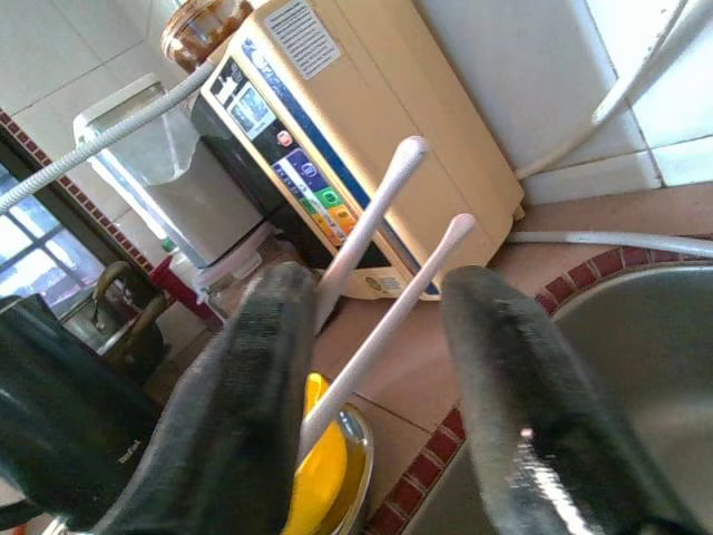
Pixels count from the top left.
Q: Of the two, the surface at (145,270) and the surface at (517,375), which one is farther back? Answer in a sentence.
A: Of the surface at (145,270) and the surface at (517,375), the camera is farther from the surface at (145,270).
Q: Of the two, the surface at (693,371) and the surface at (74,444), which one is farther back? Answer in a sentence.
A: Of the surface at (693,371) and the surface at (74,444), the camera is farther from the surface at (74,444).
Q: Of the two, the surface at (39,89) and the surface at (250,176), which one is farther back? Answer in a sentence.
A: Of the surface at (39,89) and the surface at (250,176), the camera is farther from the surface at (39,89).
